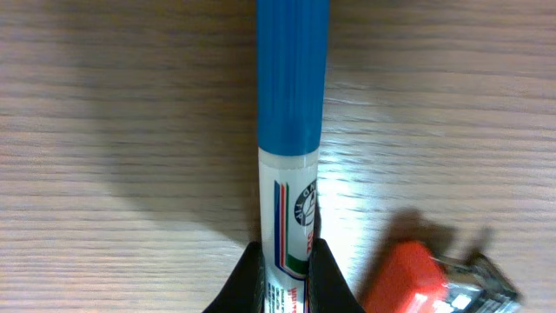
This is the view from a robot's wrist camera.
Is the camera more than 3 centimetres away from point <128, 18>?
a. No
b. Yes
b
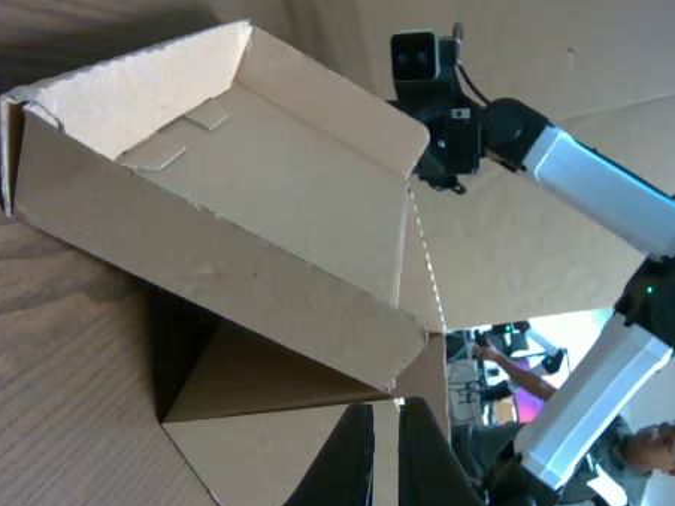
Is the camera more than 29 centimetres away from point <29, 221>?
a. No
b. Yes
a
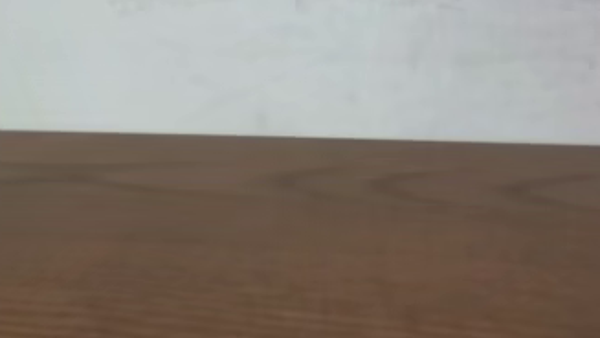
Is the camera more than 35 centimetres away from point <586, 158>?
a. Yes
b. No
a
